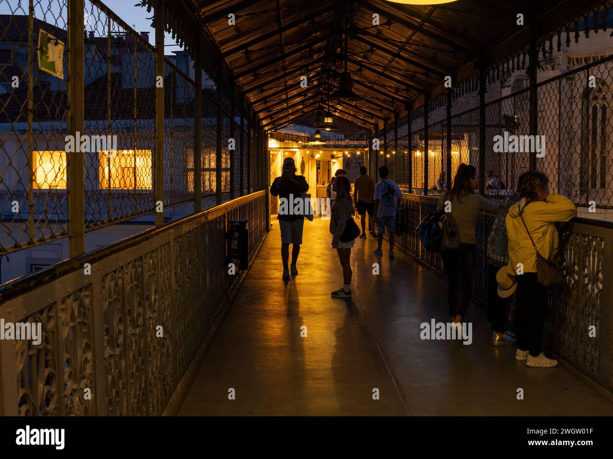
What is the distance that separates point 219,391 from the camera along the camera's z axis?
486cm

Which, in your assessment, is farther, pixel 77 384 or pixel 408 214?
pixel 408 214

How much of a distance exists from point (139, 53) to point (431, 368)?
3.41 metres

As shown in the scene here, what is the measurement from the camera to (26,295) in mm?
2152

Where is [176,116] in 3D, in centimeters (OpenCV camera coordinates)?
(-129, -112, 683)

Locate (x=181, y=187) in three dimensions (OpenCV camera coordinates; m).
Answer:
(-1.24, -0.42, 6.87)

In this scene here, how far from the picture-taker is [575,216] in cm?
541

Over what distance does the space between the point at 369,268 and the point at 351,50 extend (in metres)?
4.10

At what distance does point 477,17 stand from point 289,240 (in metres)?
4.04

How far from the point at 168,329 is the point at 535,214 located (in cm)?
291

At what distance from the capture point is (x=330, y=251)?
1406cm

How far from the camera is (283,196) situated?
32.5 feet

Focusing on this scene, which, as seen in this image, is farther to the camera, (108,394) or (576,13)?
(576,13)

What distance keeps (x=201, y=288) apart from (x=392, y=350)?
177 centimetres

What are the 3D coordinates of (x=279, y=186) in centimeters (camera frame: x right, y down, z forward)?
(-40, -62, 996)

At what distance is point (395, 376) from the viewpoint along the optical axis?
5.26 m

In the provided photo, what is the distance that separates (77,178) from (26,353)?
1.08 m

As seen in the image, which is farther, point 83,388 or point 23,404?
point 83,388

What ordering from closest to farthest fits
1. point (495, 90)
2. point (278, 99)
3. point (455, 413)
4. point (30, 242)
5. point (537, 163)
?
point (30, 242), point (455, 413), point (537, 163), point (278, 99), point (495, 90)

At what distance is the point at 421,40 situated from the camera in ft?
32.6

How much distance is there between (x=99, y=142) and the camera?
11.4ft

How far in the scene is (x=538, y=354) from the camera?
5.57m

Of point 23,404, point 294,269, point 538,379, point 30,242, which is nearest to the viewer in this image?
point 23,404
